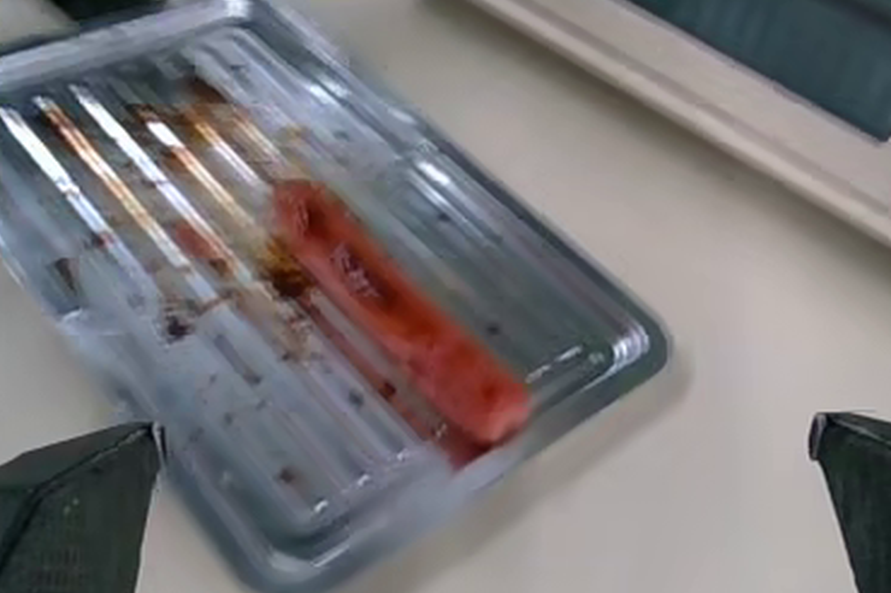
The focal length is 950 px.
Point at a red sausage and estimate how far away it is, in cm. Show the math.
Position in the image: (446, 362)
Edges: (371, 335), (417, 289)
Apparent size = sqrt((417 - 371)^2 + (335 - 289)^2) = 65 px
Real size ≈ 1.8 cm
Depth = focal length * real size / apparent size = 950 * 1.8 / 65 = 26.3 cm
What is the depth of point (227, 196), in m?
0.31
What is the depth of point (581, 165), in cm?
34.3
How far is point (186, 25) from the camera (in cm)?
36.6
